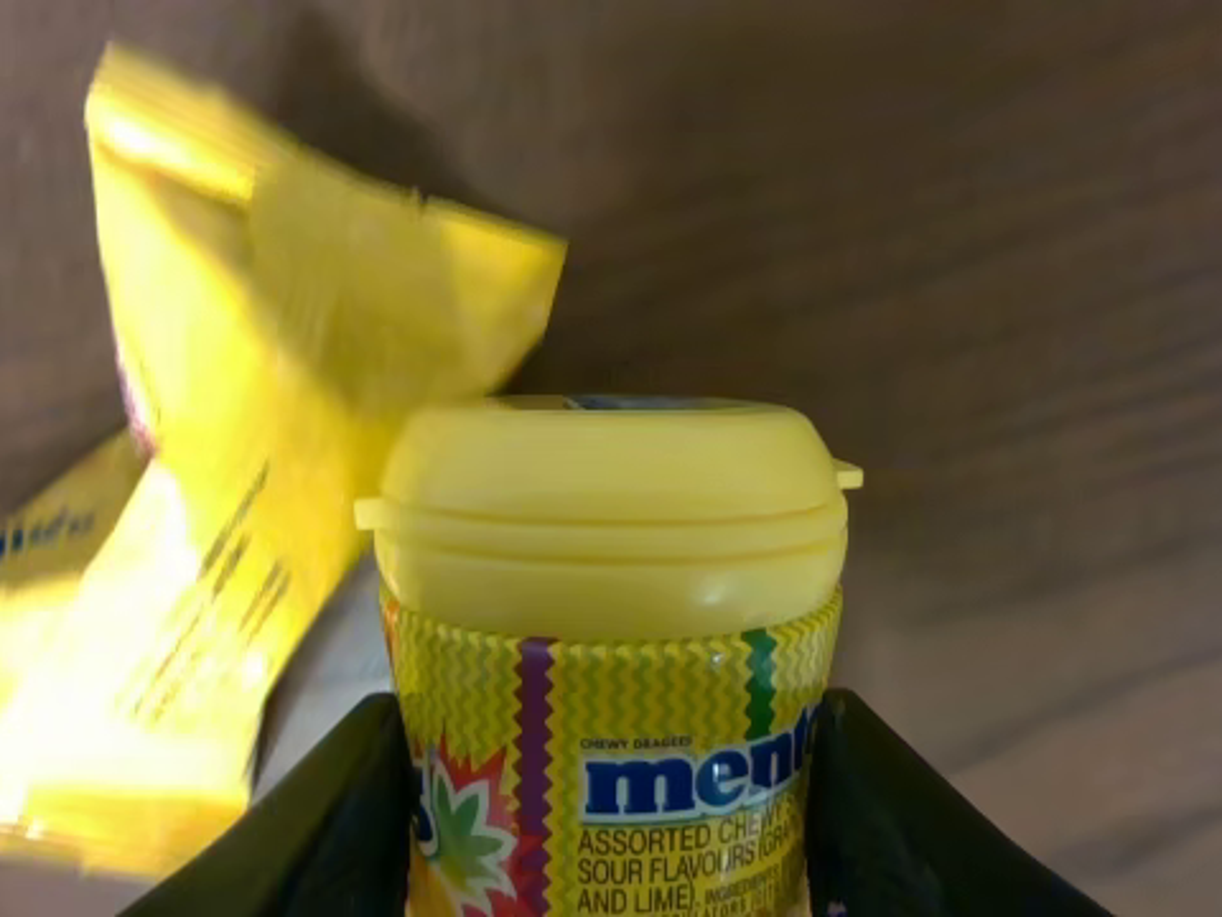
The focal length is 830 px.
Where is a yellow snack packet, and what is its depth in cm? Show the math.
Pixel: (225, 561)
Edges: (5, 856), (337, 165)
Span in pixels = sqrt((337 - 5)**2 + (856 - 165)**2) = 767 px
Real span ~ 10.9 cm
Depth = focal length * real span / span in pixels = 830 * 10.9 / 767 = 11.8 cm
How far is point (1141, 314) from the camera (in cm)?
12.1
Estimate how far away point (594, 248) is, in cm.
12.8
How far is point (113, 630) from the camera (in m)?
0.11
